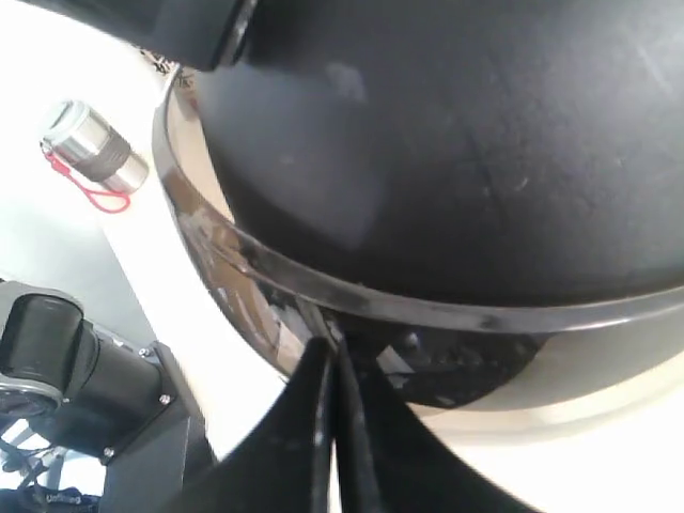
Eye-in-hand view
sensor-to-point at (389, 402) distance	8.8cm
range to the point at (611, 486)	34.1cm
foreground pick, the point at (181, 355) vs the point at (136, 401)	the point at (136, 401)
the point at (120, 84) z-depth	81.6cm
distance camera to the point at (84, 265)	86.7cm
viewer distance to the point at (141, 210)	78.3cm
